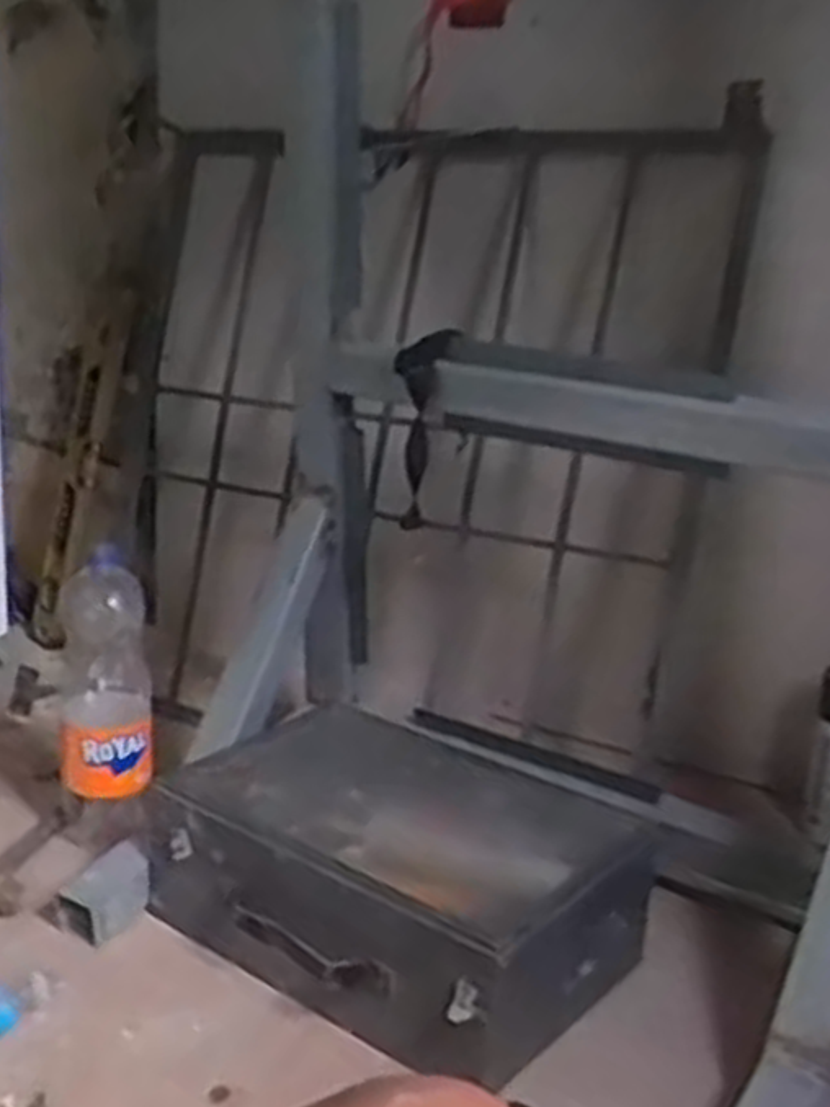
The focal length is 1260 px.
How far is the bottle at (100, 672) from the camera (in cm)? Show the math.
Edges: (104, 544), (109, 800)
Physical size ≈ 28.6 cm
Size in the image = √((109 - 104)² + (800 - 544)²) = 256 px
Distance = focal length · physical size / size in the image = 1260 · 28.6 / 256 = 140.8 cm
